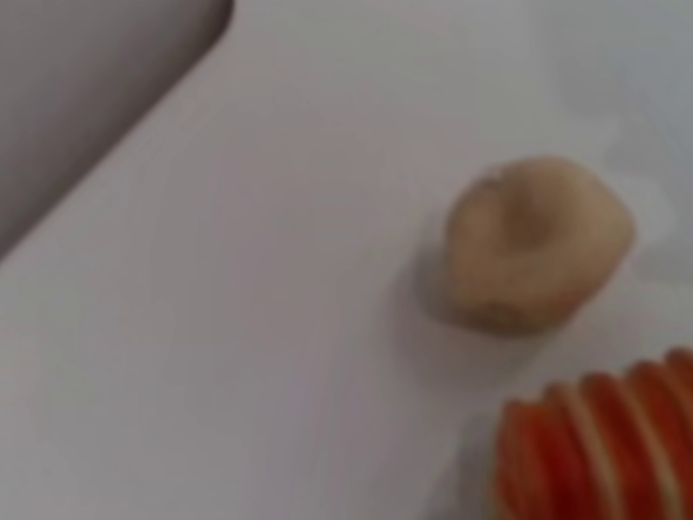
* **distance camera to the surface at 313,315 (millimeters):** 379
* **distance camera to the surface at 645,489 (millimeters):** 295
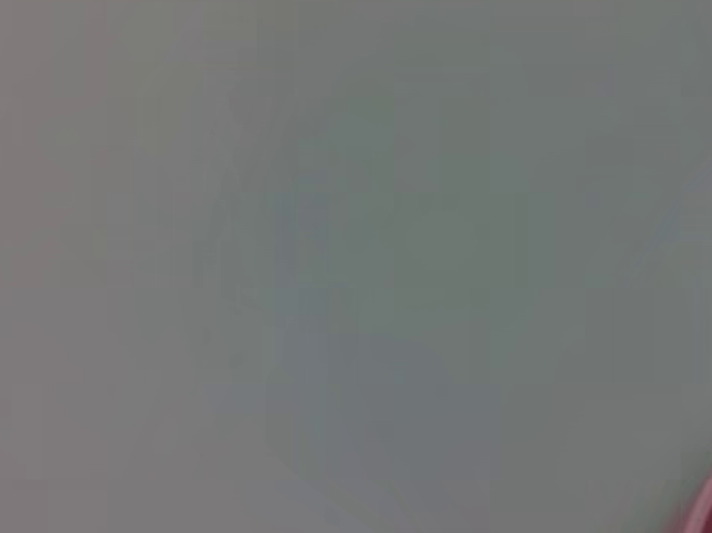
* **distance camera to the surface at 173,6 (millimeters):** 242
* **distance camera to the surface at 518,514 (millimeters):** 344
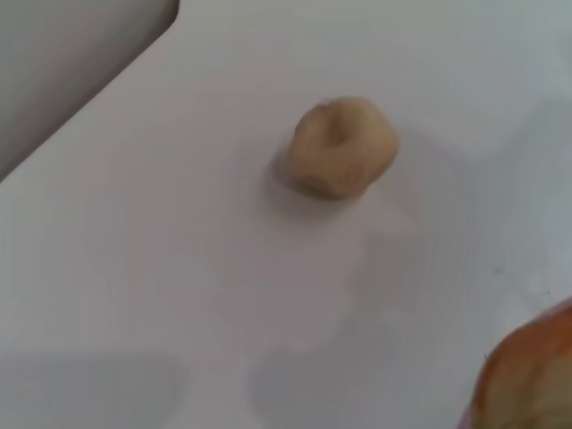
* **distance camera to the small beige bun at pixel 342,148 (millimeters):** 327
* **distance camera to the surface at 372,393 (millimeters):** 299
